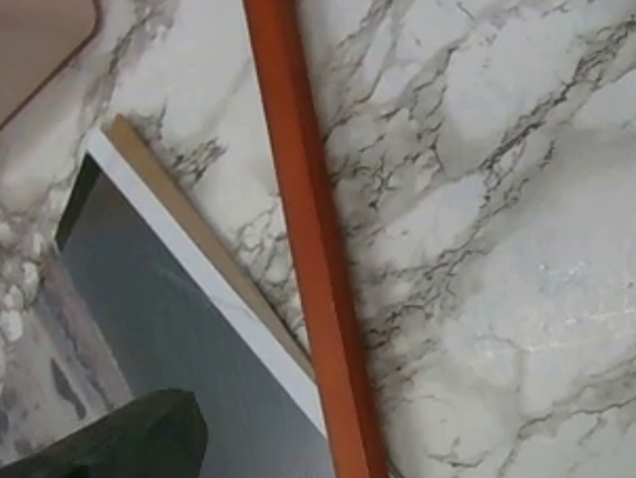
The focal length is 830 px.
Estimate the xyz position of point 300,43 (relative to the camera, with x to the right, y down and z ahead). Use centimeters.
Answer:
(-0.7, -8.9, 39.3)

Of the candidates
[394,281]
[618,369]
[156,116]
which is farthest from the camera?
[156,116]

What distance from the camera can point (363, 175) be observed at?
0.38m

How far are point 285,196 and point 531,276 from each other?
0.12 meters

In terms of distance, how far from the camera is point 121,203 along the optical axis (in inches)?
19.91

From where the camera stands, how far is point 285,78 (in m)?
0.38

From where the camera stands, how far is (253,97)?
43.1cm

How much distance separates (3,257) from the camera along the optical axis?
2.044 feet

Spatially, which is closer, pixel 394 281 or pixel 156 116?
pixel 394 281

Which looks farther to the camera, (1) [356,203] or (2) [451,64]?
(1) [356,203]

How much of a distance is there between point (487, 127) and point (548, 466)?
0.14m

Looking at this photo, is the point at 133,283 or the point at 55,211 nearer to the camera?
the point at 133,283

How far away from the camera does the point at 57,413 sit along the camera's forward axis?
568 millimetres

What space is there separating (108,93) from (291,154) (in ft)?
0.61

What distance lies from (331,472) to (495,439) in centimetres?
9.7

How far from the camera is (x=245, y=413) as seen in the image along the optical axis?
43.6cm

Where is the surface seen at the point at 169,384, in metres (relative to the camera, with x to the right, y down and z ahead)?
(-0.082, 0.082, 0.481)

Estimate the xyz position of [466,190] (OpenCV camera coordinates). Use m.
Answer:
(0.061, -0.020, 0.339)

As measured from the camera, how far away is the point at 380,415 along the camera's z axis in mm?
376

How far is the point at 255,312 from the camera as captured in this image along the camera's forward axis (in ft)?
1.40

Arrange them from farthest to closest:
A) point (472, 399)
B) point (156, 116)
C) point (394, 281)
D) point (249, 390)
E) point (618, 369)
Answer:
point (156, 116) → point (249, 390) → point (394, 281) → point (472, 399) → point (618, 369)

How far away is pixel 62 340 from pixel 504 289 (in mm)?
334

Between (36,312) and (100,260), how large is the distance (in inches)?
3.47
